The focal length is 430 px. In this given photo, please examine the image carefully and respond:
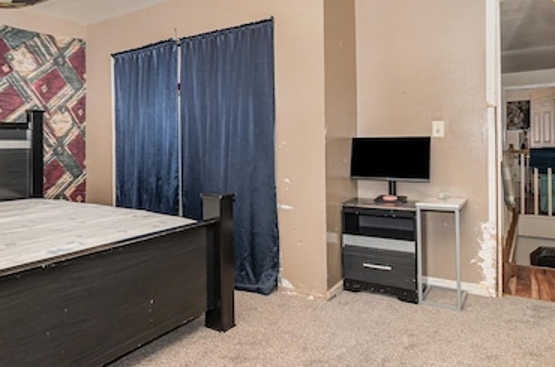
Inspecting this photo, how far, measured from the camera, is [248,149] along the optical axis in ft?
10.9

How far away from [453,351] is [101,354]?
1.82 meters

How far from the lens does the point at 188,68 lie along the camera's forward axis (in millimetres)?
3532

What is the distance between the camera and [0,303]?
1.43m

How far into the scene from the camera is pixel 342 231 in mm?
3450

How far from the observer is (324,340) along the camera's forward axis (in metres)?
2.56

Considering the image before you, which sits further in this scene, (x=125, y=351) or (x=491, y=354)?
(x=491, y=354)

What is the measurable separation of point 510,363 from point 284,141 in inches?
71.6

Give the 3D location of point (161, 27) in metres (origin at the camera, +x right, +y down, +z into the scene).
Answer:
(-1.07, -1.43, 3.74)

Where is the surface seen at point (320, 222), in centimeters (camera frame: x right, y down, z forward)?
(28, 27, 318)

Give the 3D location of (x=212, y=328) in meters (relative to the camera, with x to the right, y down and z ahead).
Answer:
(-0.41, 0.86, 2.60)

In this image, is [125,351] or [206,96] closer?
[125,351]

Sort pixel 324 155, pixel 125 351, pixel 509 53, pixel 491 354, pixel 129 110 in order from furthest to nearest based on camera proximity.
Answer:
pixel 509 53 > pixel 129 110 > pixel 324 155 > pixel 491 354 > pixel 125 351

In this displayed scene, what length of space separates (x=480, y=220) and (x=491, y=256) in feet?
0.85

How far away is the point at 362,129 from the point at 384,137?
0.19m

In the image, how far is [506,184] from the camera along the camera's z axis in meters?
3.84

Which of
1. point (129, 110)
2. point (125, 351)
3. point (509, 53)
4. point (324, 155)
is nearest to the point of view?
point (125, 351)

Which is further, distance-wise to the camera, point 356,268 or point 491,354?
point 356,268

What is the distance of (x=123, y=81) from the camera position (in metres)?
3.92

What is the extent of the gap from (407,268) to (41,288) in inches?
96.9

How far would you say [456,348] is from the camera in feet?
8.42

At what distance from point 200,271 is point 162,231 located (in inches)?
15.3

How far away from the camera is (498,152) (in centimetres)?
335
